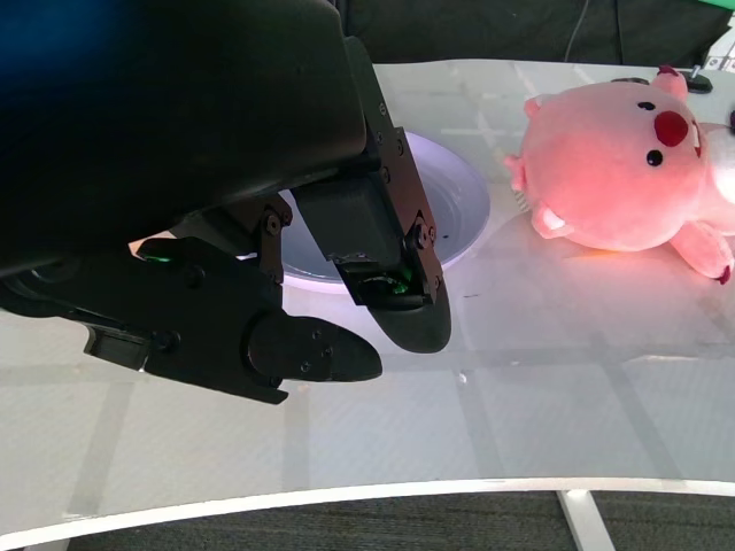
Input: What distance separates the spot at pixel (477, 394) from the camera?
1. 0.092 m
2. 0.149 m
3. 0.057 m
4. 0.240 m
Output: 4
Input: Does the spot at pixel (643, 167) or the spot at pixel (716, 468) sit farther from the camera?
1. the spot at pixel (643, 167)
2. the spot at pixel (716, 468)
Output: 1
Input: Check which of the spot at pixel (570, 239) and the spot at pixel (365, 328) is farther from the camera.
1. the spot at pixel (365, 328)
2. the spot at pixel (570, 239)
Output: 2
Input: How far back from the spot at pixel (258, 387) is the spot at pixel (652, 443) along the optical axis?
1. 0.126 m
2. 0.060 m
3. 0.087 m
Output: 1
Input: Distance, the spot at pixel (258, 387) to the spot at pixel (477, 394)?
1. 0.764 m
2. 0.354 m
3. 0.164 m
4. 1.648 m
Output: 3
